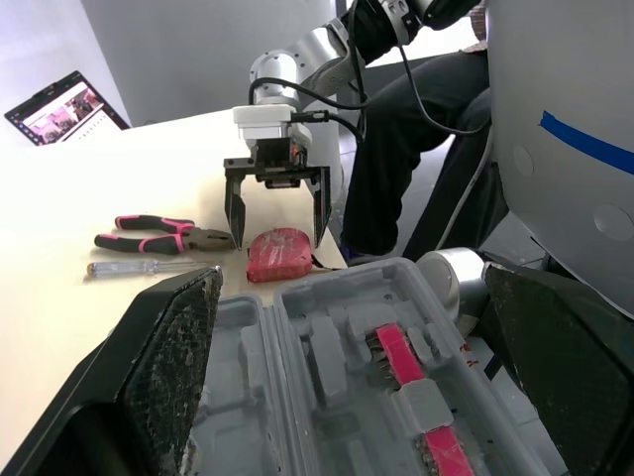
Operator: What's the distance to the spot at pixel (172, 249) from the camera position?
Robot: ~38.6 cm
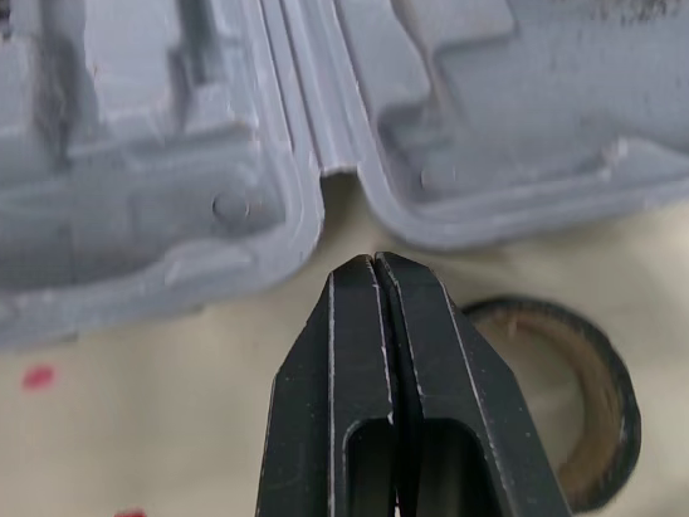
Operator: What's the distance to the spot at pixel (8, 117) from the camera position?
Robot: ~9.6 cm
